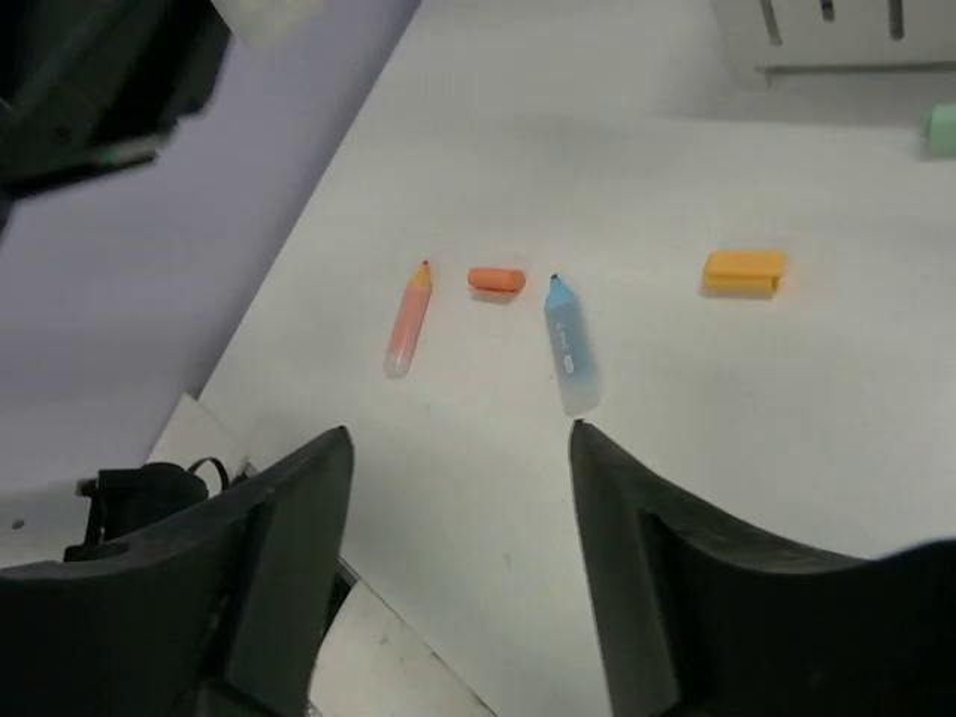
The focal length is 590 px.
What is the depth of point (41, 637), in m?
0.05
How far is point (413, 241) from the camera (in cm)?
54.1
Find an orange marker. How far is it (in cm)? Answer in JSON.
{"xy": [410, 320], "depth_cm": 48.5}
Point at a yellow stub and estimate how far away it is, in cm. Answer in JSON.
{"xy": [732, 272], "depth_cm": 32.7}
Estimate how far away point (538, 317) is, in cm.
41.7
